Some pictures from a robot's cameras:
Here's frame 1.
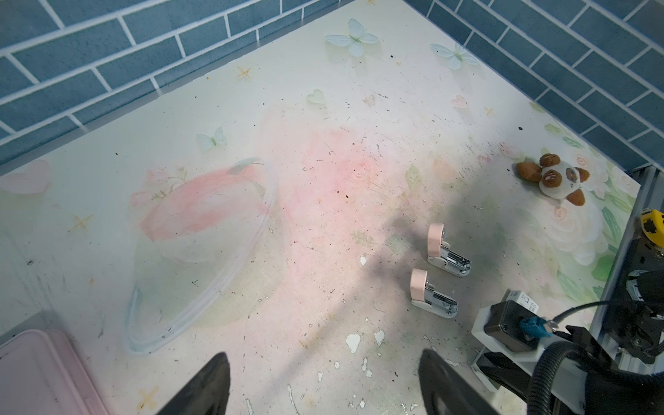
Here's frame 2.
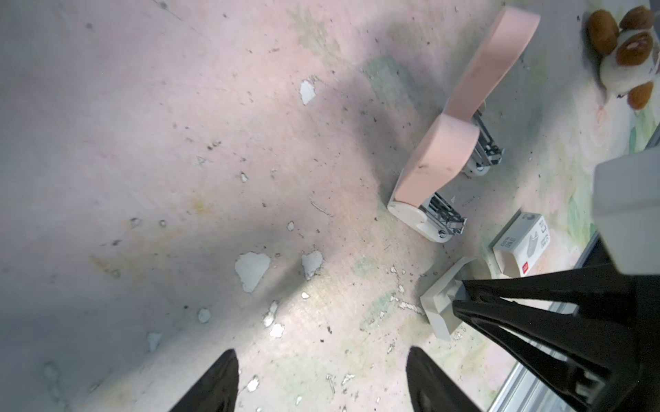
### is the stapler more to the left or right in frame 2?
Right.

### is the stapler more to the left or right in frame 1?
Right.

